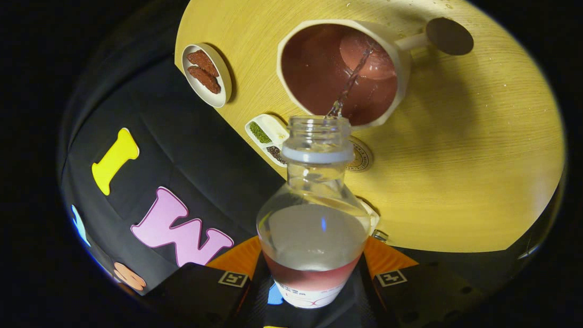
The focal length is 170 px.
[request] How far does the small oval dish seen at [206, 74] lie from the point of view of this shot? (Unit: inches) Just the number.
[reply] 12.2
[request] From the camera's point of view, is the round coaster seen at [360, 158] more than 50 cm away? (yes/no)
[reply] no
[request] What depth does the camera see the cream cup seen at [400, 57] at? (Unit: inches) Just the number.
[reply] 2.5
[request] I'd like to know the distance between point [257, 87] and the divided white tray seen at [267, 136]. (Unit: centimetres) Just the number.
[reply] 12.9
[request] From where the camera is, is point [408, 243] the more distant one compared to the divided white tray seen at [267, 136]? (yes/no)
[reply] yes
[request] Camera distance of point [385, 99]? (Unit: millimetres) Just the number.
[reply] 104
